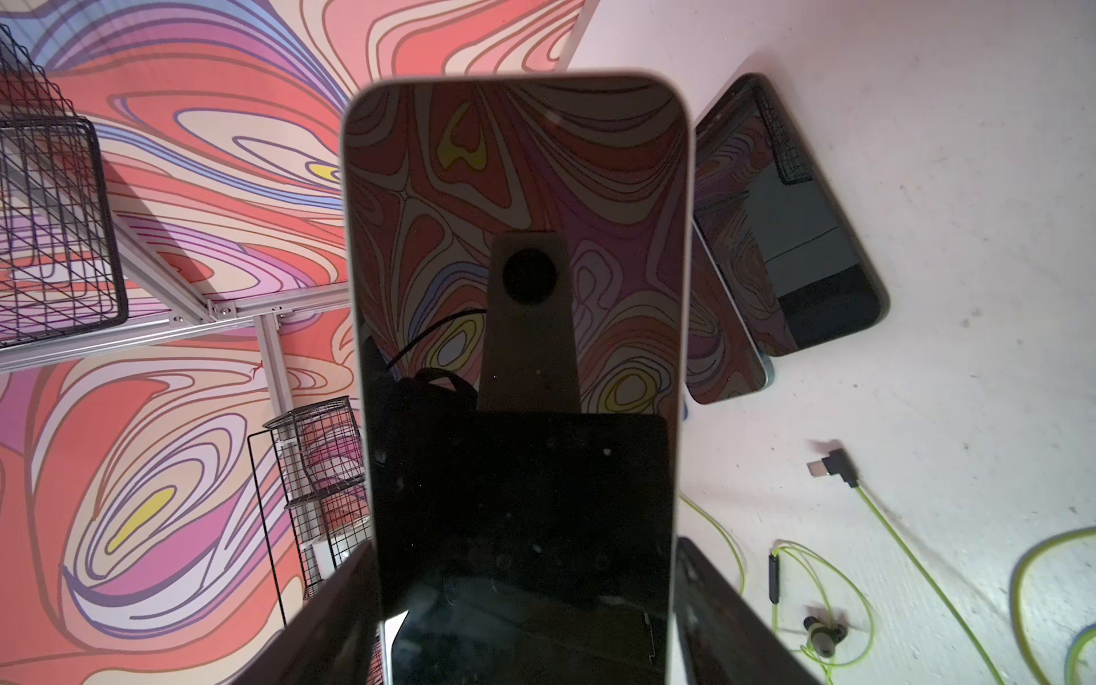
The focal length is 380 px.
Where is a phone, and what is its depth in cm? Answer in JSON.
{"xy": [805, 289], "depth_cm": 22.2}
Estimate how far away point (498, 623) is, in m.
0.10
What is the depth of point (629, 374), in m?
0.09
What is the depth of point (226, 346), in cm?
62.8
